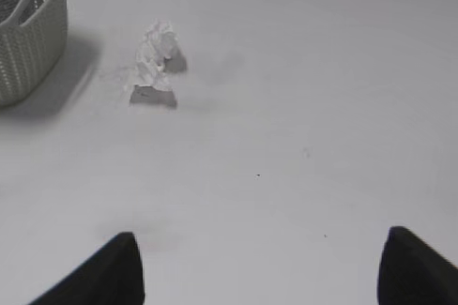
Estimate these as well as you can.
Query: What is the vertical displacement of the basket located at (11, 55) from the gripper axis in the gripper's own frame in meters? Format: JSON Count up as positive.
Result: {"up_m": 0.003}
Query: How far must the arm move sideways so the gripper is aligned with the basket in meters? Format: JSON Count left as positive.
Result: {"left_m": 0.201}
